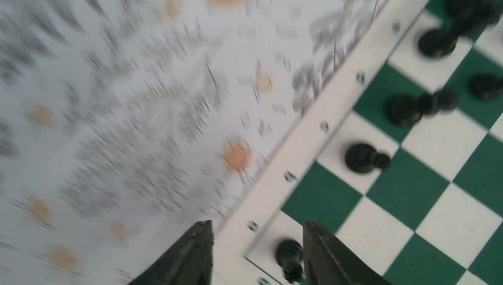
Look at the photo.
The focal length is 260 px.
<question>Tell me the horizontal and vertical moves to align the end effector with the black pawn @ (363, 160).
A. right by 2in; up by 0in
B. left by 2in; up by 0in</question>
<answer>A</answer>
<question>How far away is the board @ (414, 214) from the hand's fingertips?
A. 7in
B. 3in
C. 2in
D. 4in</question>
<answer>D</answer>
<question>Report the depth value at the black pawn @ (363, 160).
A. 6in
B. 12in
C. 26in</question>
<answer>A</answer>
